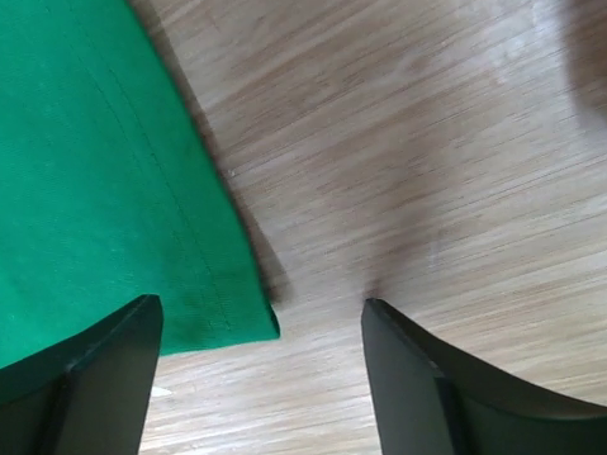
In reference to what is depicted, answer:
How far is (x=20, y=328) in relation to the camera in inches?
7.13

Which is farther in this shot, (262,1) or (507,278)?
(507,278)

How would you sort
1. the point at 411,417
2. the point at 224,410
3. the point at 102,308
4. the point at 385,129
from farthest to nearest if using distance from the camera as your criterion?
the point at 224,410 > the point at 102,308 > the point at 385,129 > the point at 411,417

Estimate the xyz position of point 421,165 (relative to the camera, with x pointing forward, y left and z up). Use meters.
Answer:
(0.126, -0.029, 0.015)

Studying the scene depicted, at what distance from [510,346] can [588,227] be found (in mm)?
45

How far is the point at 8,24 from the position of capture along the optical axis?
119 mm

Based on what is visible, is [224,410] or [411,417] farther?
[224,410]

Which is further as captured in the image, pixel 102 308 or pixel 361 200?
pixel 102 308

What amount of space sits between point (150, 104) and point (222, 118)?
1.9cm

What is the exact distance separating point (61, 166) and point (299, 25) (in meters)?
0.079

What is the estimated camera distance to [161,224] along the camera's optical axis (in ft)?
0.477

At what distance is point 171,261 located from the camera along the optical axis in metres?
0.152

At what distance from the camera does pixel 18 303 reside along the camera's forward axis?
0.570 ft

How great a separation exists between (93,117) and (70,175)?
0.071 feet

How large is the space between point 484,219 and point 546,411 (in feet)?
0.240

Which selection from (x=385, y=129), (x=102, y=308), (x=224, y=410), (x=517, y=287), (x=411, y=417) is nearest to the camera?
(x=411, y=417)

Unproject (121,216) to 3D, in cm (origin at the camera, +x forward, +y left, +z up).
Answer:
(14.6, 5.5, 0.3)

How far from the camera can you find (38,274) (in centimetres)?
16.4

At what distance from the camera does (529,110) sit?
116 millimetres

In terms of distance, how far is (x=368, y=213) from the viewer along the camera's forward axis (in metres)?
0.136

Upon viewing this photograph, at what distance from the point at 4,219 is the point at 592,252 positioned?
0.173 metres

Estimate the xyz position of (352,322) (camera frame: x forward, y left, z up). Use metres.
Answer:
(0.158, -0.015, -0.030)

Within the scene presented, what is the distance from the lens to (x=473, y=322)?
15.1 cm
